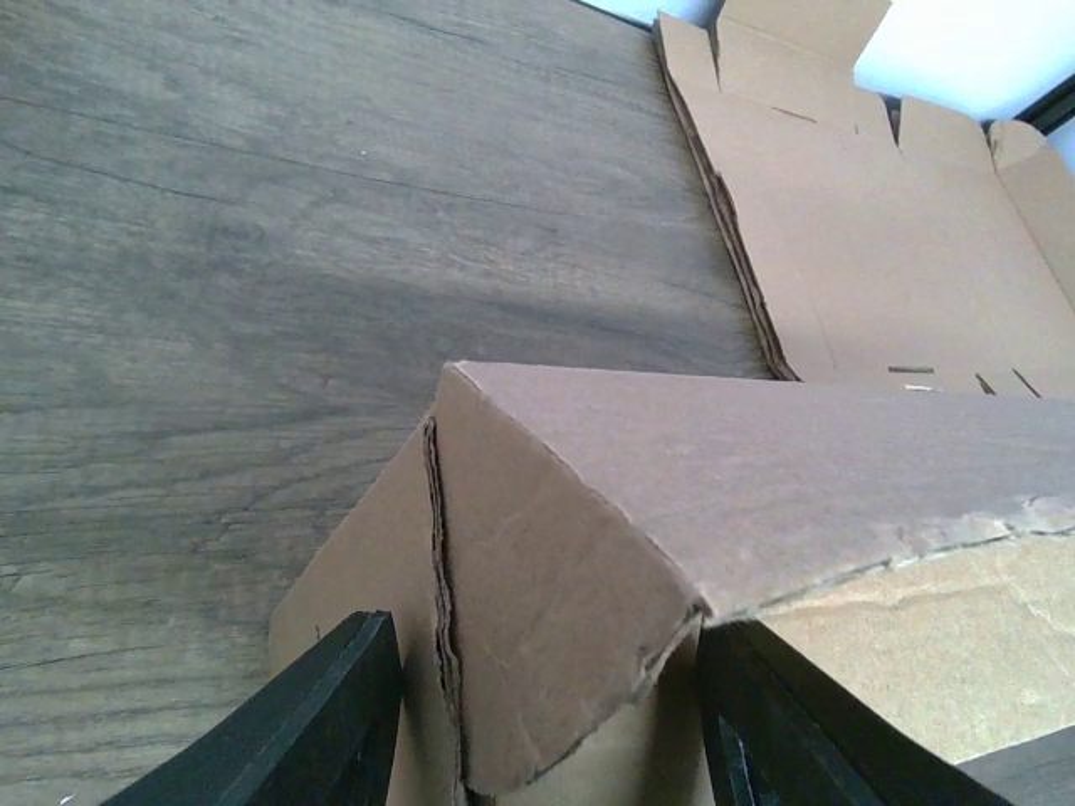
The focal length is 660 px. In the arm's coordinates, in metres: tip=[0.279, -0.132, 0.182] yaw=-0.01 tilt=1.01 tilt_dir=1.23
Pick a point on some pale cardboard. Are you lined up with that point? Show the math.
Pale cardboard: at (610, 571)
Spot straight below the gripper: (329, 715)
Gap right in the image ~ -0.009 m (as if seen from straight overhead; perspective puts the point's pixel right of the landing spot)
Gap up in the image ~ 0.003 m
Image right, in the arm's axes = (cos(yaw), sin(yaw)) = (cos(-0.01), sin(-0.01)) = (1.000, -0.010)
Image up, in the arm's axes = (-sin(yaw), cos(yaw)) = (0.010, 1.000)
Move = gap right * image right + gap up * image up = -0.009 * (1.000, -0.010) + 0.003 * (0.010, 1.000) = (-0.009, 0.003) m
New position = tip + move = (0.279, -0.132) + (-0.009, 0.003) = (0.270, -0.129) m
Length of the move = sqrt((-0.009)**2 + 0.003**2) = 0.009 m
Lined up (within 0.02 m)? 0.009 < 0.02, so yes
